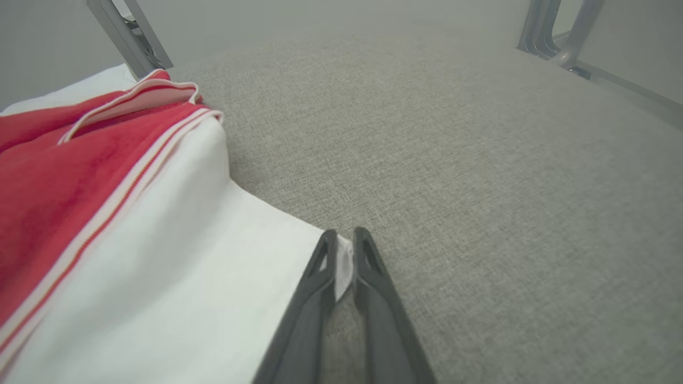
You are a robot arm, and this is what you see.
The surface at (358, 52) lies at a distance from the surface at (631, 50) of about 0.701 metres.
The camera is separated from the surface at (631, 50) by 0.515 metres.
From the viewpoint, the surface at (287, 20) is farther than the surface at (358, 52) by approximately 0.330 metres.
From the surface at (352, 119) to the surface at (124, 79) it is 0.189 metres.
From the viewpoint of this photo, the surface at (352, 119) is 0.144 metres away.
